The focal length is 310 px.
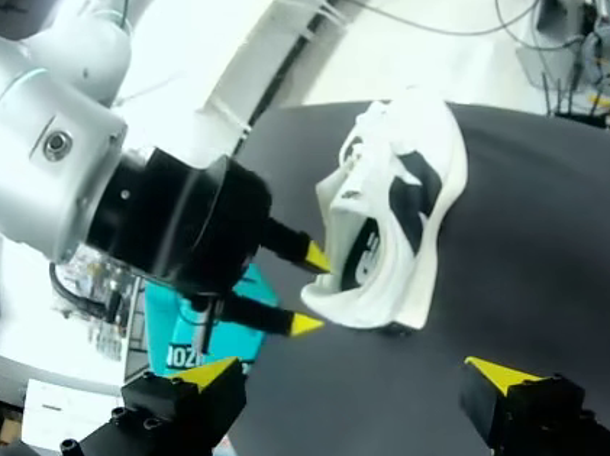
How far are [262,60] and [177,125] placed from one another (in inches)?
43.16

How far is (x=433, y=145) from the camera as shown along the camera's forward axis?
0.289 m

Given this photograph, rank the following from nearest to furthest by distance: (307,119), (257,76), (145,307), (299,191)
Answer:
(299,191), (307,119), (145,307), (257,76)

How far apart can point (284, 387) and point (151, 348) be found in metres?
0.364

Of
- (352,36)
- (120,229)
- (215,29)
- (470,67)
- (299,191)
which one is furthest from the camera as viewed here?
(215,29)

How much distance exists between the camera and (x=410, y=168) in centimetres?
28.0

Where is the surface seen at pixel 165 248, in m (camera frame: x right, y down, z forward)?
(-0.074, 0.009, 0.150)

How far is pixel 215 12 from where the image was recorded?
2.416 metres

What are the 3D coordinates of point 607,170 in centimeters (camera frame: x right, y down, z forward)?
(26.3, -6.0, 16.8)

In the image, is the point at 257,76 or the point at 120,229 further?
the point at 257,76

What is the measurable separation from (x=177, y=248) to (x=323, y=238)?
0.326 metres

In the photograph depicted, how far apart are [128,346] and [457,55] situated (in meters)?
3.774

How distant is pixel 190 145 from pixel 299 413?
9.456 ft

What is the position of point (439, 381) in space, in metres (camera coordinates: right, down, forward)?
(0.126, 0.149, 0.248)

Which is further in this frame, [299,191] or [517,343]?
[299,191]

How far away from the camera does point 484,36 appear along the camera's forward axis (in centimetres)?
117.7

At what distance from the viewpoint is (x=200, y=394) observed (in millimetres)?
75

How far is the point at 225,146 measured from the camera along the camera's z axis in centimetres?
297.2

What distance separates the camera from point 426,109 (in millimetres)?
307

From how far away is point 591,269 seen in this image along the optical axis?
0.165 m

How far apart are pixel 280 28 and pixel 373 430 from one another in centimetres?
348.5

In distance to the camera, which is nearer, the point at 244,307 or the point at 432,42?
the point at 244,307

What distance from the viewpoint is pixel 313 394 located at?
376 millimetres
